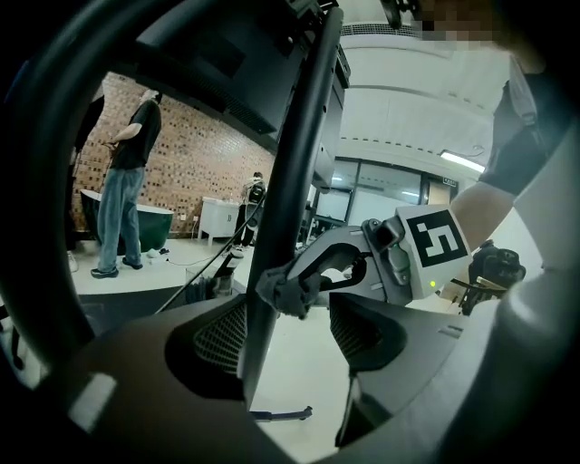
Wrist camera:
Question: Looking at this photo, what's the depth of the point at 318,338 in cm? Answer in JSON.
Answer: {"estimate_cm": 89.1}

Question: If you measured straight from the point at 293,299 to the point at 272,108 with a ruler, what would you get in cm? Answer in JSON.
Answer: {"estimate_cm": 28.3}

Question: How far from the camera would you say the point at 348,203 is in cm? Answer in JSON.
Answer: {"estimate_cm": 322.7}

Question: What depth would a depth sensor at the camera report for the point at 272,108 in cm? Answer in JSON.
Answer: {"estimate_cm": 19.1}

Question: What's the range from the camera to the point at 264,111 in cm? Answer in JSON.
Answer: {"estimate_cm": 18.0}

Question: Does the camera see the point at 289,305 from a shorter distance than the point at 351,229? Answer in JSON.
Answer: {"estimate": true}

